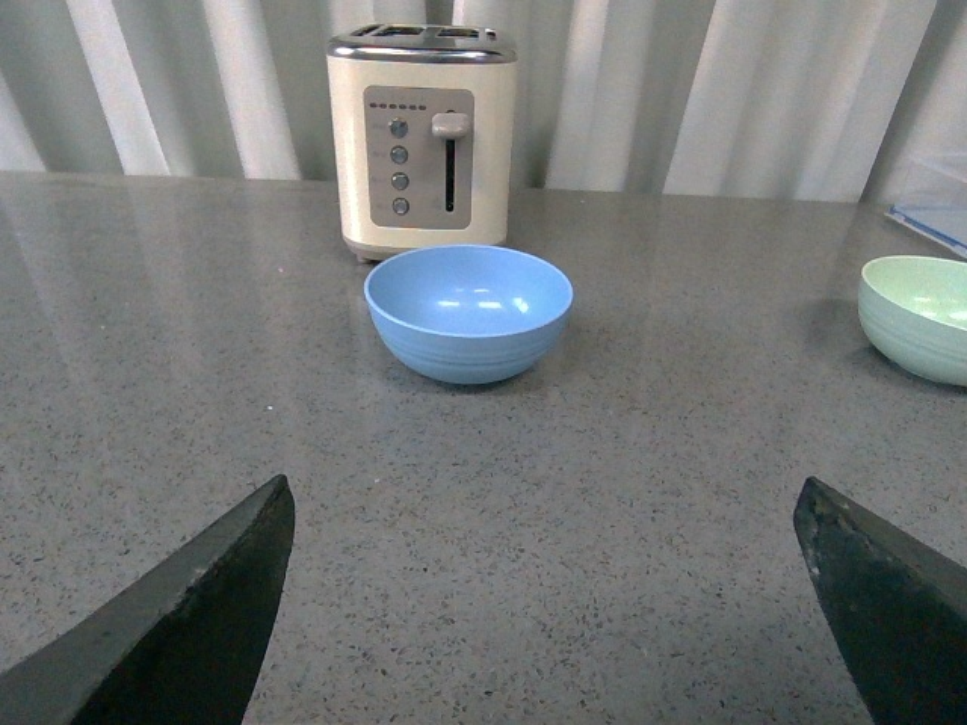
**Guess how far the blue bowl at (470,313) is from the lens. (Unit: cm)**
45.2 cm

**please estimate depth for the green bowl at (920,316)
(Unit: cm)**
38.1 cm

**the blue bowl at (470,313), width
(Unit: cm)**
11.8 cm

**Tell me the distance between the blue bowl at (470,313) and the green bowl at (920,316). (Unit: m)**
0.297 m

